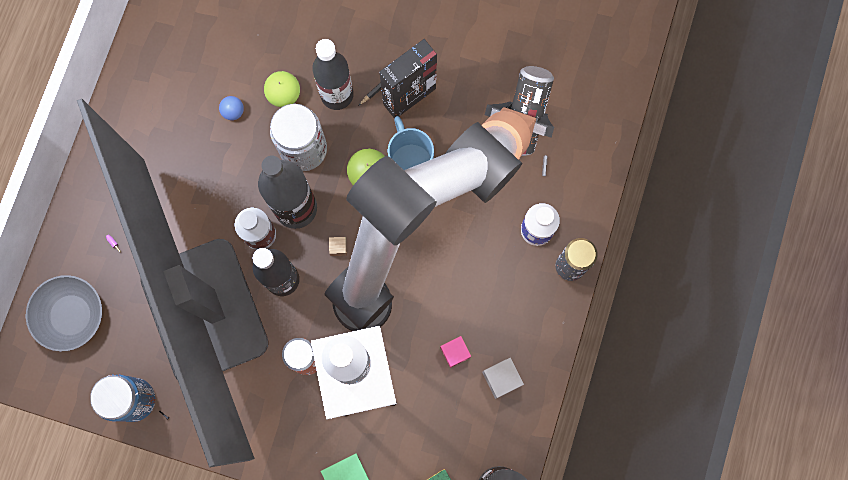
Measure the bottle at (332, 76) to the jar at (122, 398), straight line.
about 2.0 feet
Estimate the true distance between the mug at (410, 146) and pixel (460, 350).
about 1.2 feet
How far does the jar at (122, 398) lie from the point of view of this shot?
about 5.5 feet
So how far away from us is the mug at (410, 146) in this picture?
about 6.2 feet
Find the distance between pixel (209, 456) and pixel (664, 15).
about 3.7 feet
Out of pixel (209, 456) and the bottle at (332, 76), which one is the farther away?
the bottle at (332, 76)
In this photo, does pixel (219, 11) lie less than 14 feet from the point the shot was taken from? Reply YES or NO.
YES
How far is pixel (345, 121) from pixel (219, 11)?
about 1.0 feet
